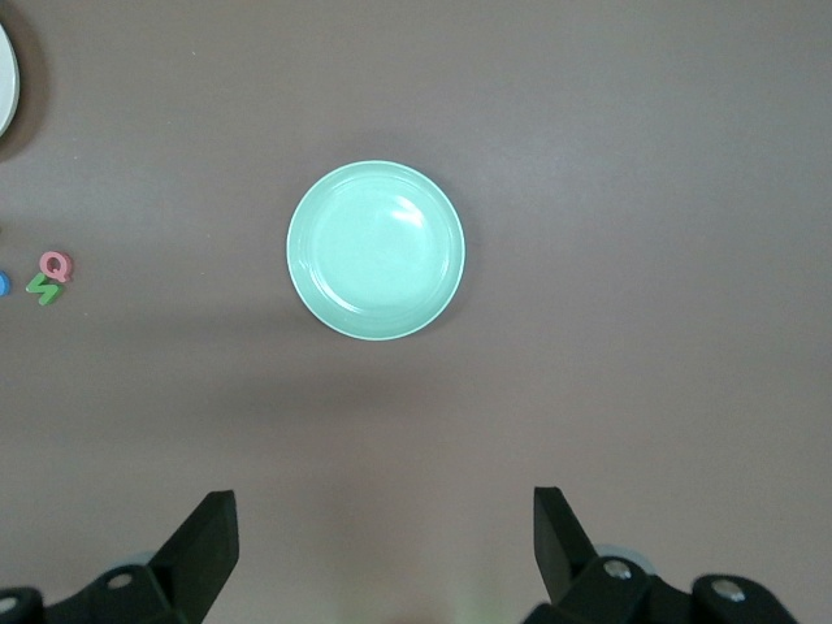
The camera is fifty-eight centimetres above the tabletop.
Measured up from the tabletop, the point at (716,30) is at zero centimetres.
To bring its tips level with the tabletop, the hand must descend forty-three centimetres.
